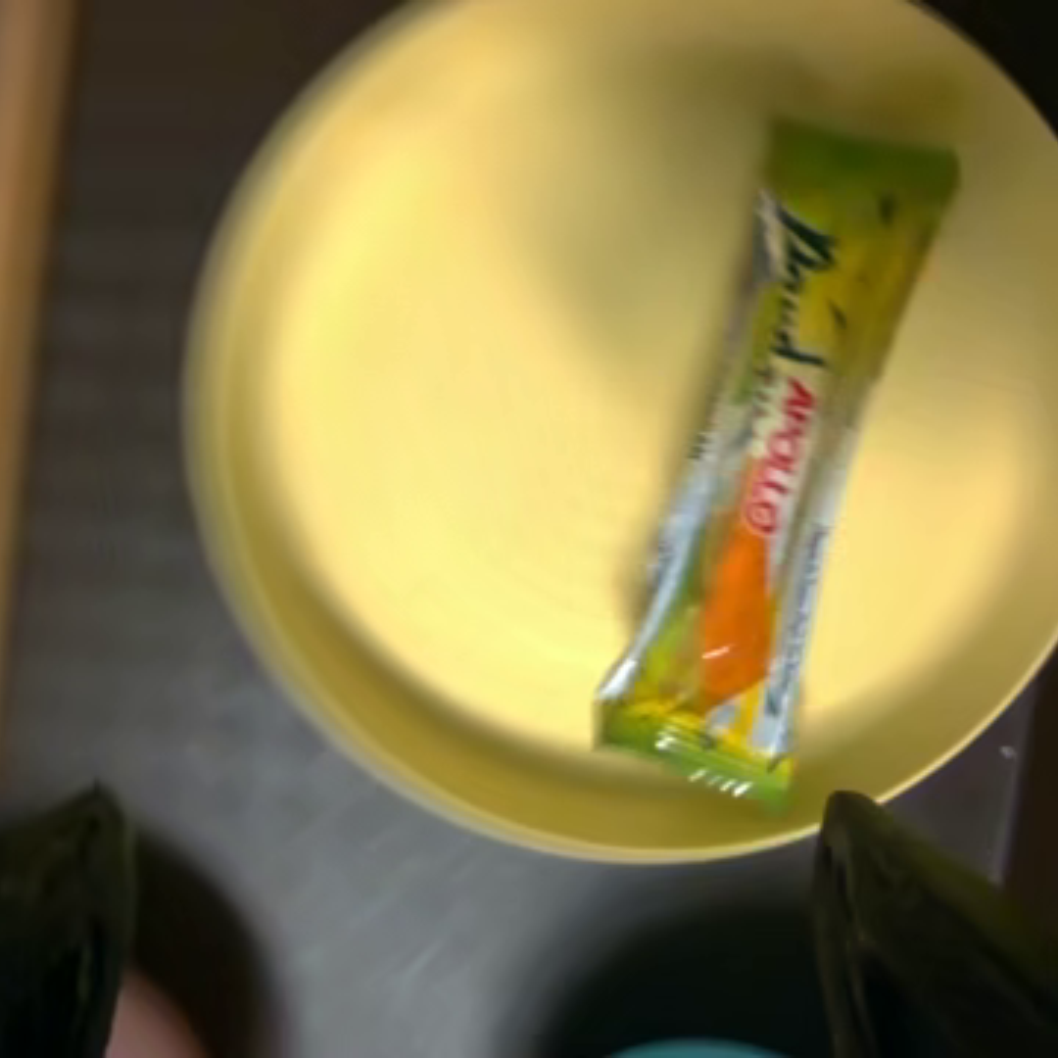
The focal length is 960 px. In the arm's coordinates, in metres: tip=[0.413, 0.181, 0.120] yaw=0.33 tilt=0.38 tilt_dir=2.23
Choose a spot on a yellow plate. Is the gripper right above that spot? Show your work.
Yellow plate: pixel (465, 289)
Going straight down, the gripper lands at: (531, 649)
Error right in the picture: about -0.014 m
Error up in the picture: about 0.077 m
Picture right, in the arm's axes = (cos(yaw), sin(yaw)) = (cos(0.33), sin(0.33)) = (0.946, 0.324)
Picture up, in the arm's axes = (-sin(yaw), cos(yaw)) = (-0.324, 0.946)
Move = error right * picture right + error up * picture up = -0.014 * (0.946, 0.324) + 0.077 * (-0.324, 0.946) = (-0.038, 0.068) m
Goal = tip + move = (0.413, 0.181) + (-0.038, 0.068) = (0.375, 0.249) m
Distance to move = sqrt((-0.038)^2 + 0.068^2) = 0.078 m
Lined up (within 0.02 m)? 0.078 >= 0.02, so no
